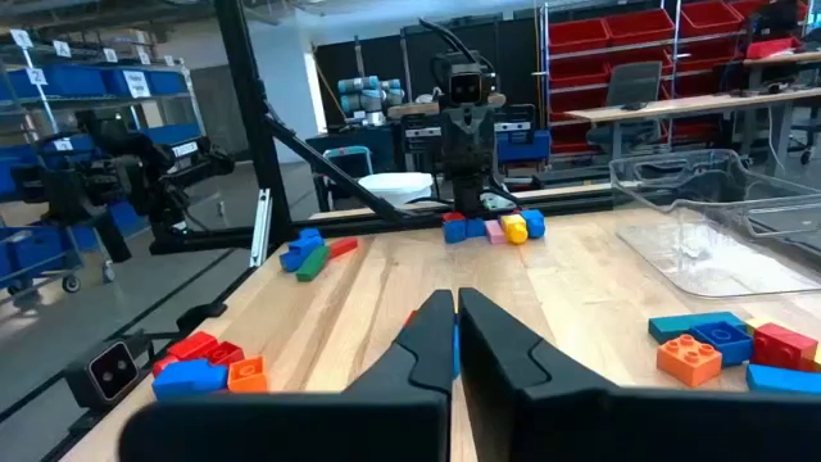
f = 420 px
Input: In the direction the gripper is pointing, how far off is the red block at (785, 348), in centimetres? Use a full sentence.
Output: For the fingertips to be even with the red block at (785, 348), the arm must advance 16.7 cm.
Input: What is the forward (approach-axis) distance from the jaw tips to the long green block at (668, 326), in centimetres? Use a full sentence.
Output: The approach depth from the fingertips to the long green block at (668, 326) is about 22.7 cm.
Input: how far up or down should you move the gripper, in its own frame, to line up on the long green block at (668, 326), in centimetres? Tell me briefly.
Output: Shift 15.6 cm down.
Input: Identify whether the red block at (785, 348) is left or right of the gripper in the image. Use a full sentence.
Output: The red block at (785, 348) is positioned to the gripper's right.
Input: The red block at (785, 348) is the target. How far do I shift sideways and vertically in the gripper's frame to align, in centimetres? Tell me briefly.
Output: It's 27.2 cm right and 13.7 cm down.
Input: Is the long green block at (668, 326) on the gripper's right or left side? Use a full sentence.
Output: In the photo, the long green block at (668, 326) is found to the right of the gripper.
